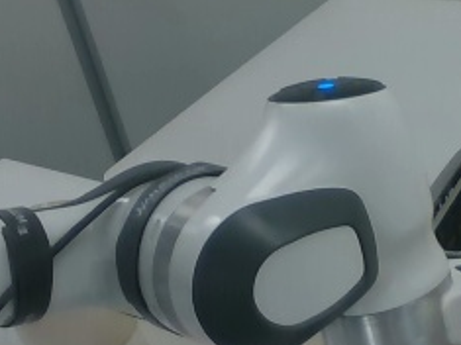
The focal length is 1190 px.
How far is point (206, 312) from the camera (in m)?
0.62
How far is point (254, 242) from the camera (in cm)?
61.9
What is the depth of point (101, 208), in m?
0.70
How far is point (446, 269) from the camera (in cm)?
72.0
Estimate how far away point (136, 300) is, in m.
0.69
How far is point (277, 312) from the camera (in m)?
0.63
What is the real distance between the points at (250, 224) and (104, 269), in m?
0.12
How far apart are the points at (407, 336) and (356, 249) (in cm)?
7.9
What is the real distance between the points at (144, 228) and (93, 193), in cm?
6.6
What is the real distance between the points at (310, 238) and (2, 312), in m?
0.18
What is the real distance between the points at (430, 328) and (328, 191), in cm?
11.5
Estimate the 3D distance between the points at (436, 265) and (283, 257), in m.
0.12
